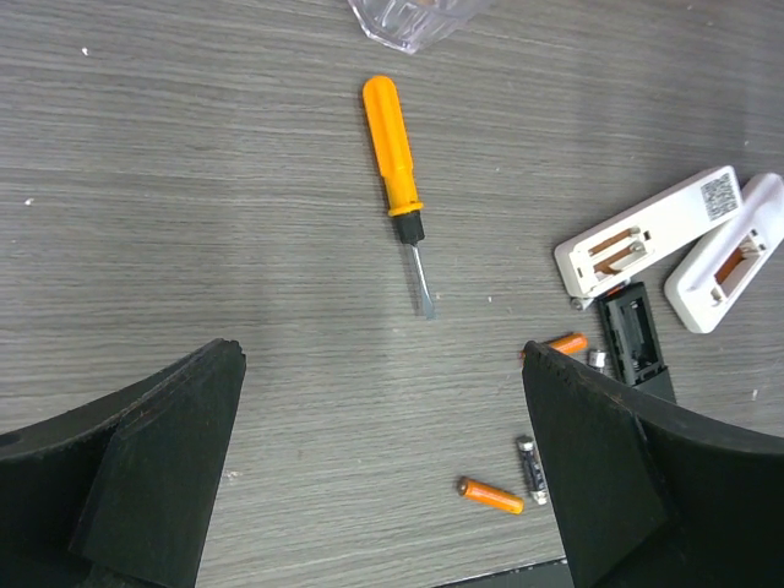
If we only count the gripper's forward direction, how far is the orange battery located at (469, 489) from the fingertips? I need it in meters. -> 0.010
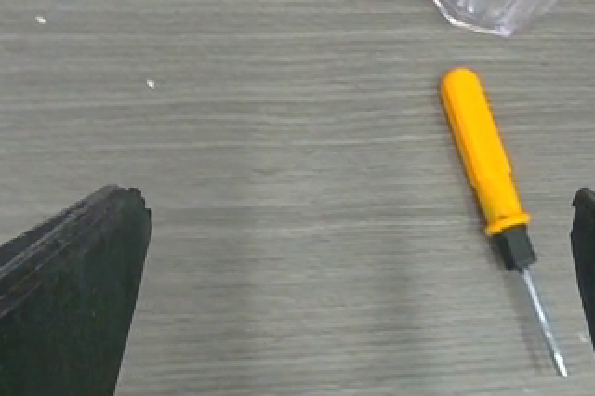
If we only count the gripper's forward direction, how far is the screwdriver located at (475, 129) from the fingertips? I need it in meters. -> 0.111
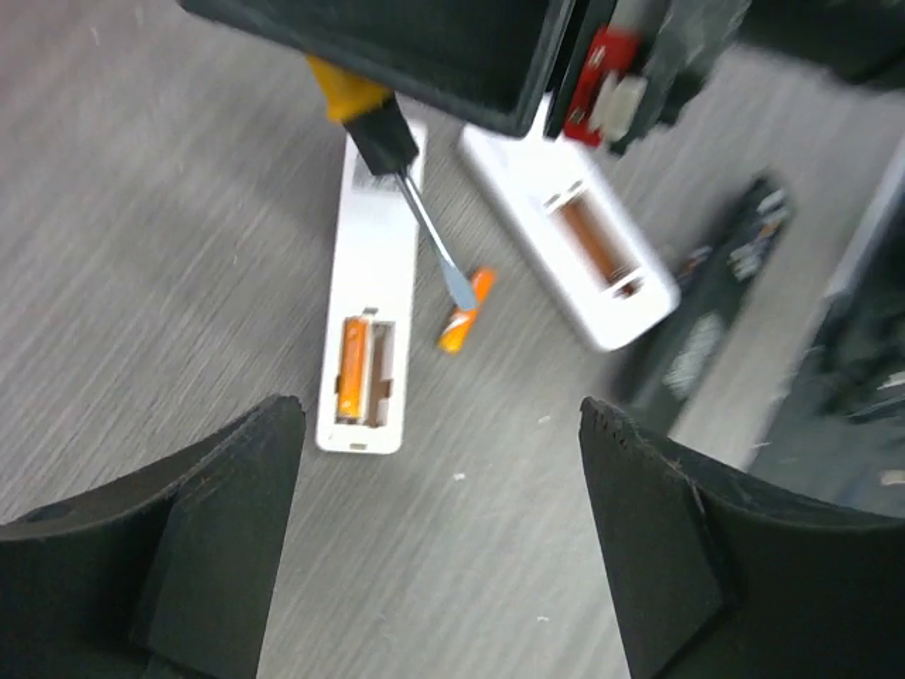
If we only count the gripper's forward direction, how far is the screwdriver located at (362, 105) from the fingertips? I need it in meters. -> 0.039
